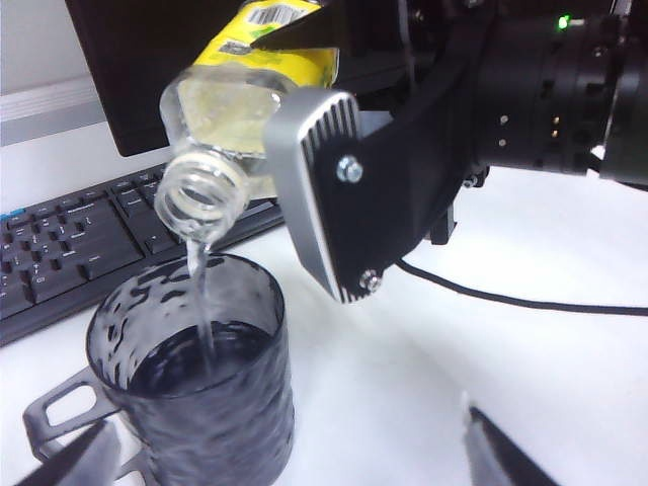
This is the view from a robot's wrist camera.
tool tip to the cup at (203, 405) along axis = 2 in.
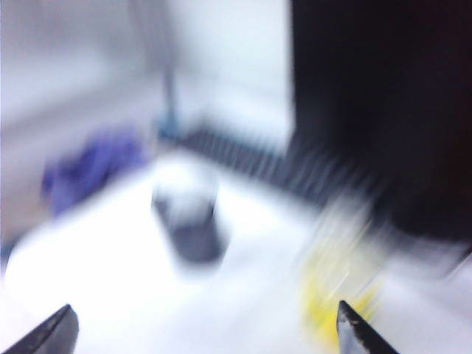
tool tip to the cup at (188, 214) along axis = 10 in.
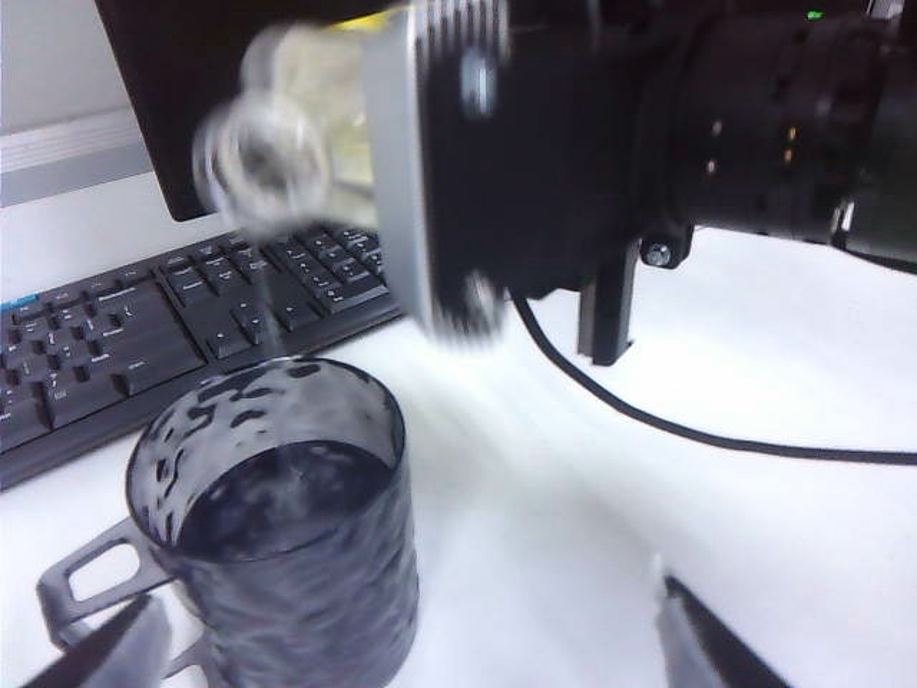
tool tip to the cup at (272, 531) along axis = 4 in.
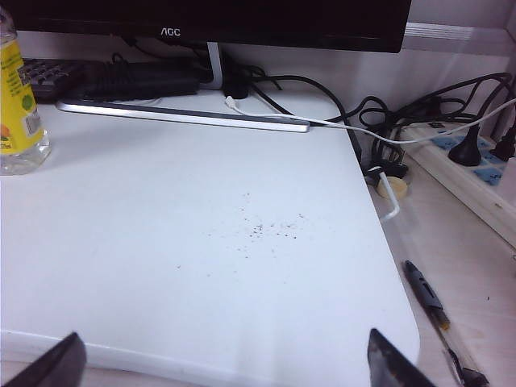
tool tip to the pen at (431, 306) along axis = 5 in.
